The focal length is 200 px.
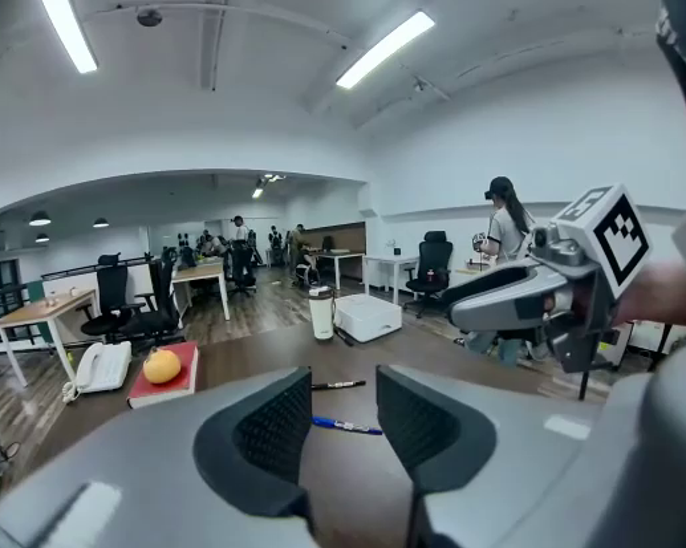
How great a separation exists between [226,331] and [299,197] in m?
4.431

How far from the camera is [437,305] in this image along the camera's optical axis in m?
2.987

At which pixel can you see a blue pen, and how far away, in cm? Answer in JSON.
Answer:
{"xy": [350, 427], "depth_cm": 33.2}

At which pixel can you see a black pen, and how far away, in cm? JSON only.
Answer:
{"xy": [340, 385], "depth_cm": 46.0}

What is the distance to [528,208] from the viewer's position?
175.9 cm

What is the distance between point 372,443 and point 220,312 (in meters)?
3.563

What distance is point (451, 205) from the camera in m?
2.507

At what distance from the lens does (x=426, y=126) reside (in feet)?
8.241

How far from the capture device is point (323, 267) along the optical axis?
16.311 feet

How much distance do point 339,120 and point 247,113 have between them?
1.596 meters

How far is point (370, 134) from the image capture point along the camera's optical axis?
3406mm

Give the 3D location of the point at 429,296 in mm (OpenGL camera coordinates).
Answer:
(1379, -364, -3020)

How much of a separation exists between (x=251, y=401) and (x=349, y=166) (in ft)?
12.516

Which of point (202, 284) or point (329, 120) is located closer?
point (329, 120)

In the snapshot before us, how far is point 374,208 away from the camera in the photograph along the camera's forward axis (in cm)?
360.4

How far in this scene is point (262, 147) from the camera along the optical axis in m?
2.536

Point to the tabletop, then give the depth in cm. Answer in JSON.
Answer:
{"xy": [252, 352], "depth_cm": 63.0}

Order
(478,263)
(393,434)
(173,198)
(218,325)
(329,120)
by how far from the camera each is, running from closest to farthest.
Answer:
(393,434)
(478,263)
(218,325)
(329,120)
(173,198)

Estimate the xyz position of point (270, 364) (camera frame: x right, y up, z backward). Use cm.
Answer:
(-22.5, -27.9, -56.5)

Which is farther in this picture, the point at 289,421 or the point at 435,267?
the point at 435,267
